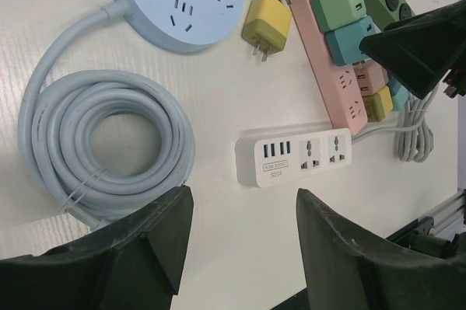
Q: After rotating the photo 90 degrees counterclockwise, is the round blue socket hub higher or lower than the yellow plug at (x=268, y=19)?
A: Lower
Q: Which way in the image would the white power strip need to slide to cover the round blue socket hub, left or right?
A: Left
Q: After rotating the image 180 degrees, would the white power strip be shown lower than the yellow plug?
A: No
